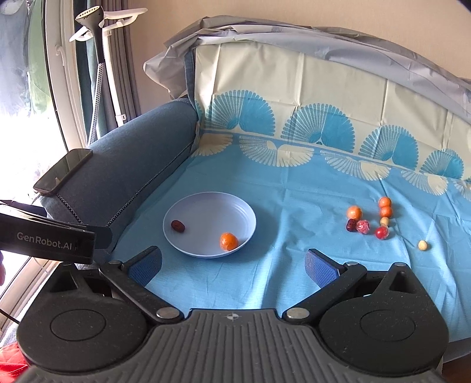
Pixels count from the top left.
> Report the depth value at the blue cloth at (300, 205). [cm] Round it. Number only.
53
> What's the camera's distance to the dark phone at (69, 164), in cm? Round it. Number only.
38
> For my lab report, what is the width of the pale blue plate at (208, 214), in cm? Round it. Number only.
19
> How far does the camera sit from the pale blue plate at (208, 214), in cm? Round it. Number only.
50
